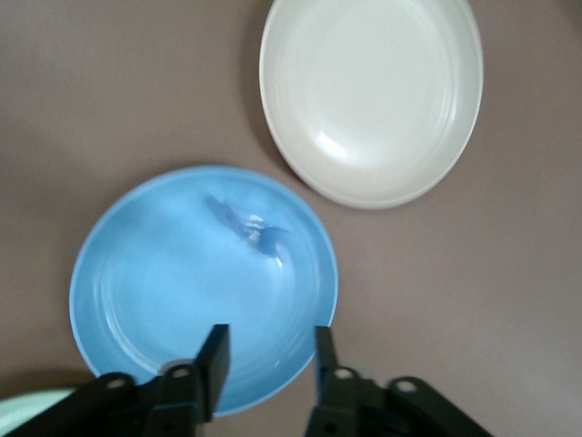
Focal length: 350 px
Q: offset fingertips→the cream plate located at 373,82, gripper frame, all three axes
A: It needs 0.078 m right, 0.169 m up and 0.150 m forward.
